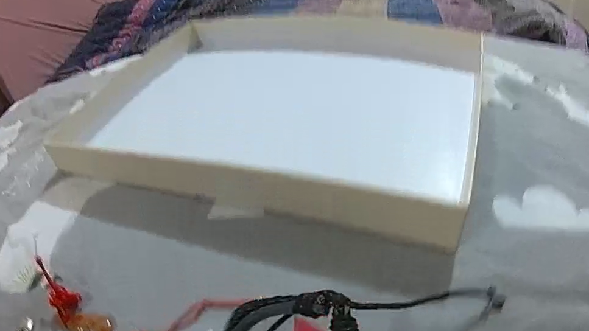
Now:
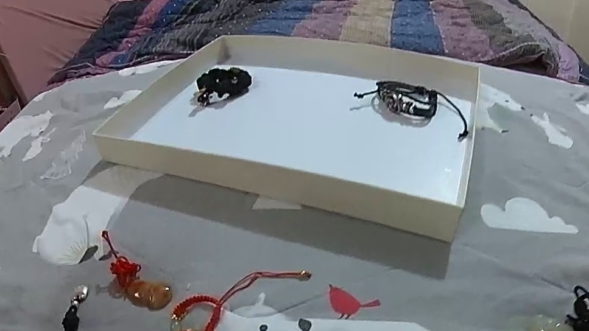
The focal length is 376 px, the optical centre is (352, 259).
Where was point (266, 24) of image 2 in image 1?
[256, 13]
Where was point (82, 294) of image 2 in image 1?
[27, 328]
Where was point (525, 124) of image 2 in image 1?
[539, 98]
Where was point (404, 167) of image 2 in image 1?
[394, 155]
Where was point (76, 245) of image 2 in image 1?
[25, 270]
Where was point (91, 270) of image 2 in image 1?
[36, 300]
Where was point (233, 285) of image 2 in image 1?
[177, 318]
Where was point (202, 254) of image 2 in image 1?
[146, 279]
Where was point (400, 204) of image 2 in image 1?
[384, 204]
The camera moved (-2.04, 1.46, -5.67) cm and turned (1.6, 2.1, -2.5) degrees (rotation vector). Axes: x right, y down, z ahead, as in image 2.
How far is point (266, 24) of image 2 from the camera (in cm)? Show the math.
In image 1: (256, 13)
Lens distortion: too large to triangulate
Depth by eye ≈ 112.1 cm
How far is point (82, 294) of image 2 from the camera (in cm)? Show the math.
In image 1: (27, 328)
Lens distortion: too large to triangulate
Depth by eye ≈ 21.4 cm
